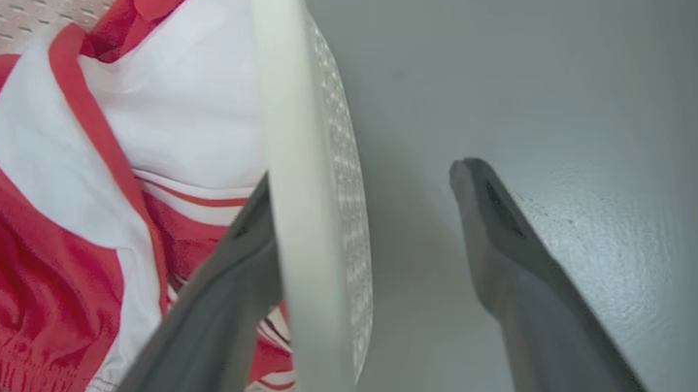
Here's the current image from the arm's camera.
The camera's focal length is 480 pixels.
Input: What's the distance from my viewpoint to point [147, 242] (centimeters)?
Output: Approx. 20.2cm
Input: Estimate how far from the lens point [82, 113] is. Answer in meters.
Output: Approx. 0.184m
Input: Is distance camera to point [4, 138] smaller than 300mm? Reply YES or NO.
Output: YES
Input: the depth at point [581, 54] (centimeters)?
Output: Approx. 21.1cm
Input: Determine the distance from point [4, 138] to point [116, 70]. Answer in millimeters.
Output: Approx. 50mm
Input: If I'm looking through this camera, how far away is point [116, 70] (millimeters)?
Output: Approx. 201mm
